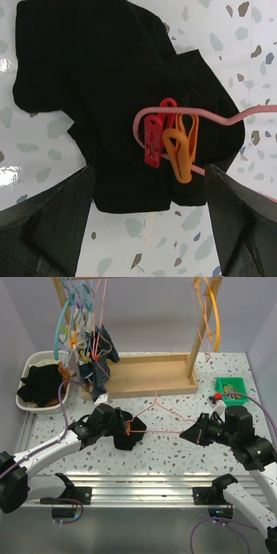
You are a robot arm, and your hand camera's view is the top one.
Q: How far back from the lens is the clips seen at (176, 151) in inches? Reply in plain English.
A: Roughly 6.7in from the viewpoint.
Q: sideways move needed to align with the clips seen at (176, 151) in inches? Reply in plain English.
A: Approximately 0.7in right.
